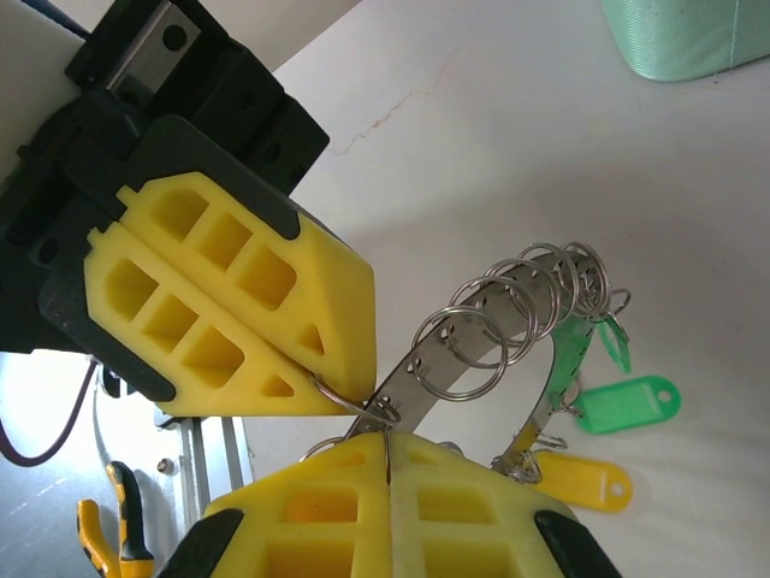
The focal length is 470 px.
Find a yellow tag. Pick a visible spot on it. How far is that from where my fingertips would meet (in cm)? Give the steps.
Where the fingertips would meet: at (389, 458), depth ~ 9.4 cm
Yellow tag: at (586, 482), depth ~ 22.1 cm
Forward = object depth - fingertip depth = 22.1 - 9.4 = 12.7 cm
Right of the fingertips ~ 9.5 cm
Down from the fingertips ~ 5.7 cm
Straight-line distance = sqrt(forward**2 + right**2 + down**2) = sqrt(12.7**2 + 9.5**2 + 5.7**2) = 16.9 cm
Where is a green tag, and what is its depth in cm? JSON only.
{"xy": [626, 403], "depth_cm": 22.7}
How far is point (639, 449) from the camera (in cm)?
21.9
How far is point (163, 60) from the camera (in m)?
0.12
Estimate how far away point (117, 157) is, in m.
0.10
